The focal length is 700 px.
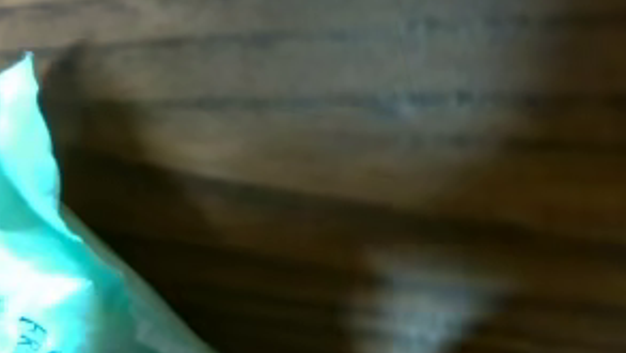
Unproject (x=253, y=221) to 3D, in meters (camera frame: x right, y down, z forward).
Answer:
(-0.008, 0.006, 0.095)

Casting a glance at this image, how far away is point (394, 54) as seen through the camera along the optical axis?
0.271 ft

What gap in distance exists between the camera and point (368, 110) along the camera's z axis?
86mm

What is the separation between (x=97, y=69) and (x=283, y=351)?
4.8 cm

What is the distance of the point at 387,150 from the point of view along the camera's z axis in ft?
0.28

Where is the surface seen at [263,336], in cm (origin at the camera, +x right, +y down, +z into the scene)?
(-0.7, 2.4, 10.1)

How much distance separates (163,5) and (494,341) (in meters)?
0.06

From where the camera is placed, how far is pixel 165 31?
90 mm

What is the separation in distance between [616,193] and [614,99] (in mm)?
11

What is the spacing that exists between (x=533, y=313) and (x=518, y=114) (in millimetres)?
25

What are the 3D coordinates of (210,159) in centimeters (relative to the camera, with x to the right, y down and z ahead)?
(-1.4, -0.2, 9.4)

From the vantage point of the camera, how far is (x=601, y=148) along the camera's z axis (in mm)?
80

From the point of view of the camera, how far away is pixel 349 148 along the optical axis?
8.8cm

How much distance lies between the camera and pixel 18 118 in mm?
90

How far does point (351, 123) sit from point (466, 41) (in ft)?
0.05

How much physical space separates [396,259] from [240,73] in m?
0.03

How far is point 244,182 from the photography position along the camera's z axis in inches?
3.69

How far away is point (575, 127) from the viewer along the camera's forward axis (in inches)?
3.14
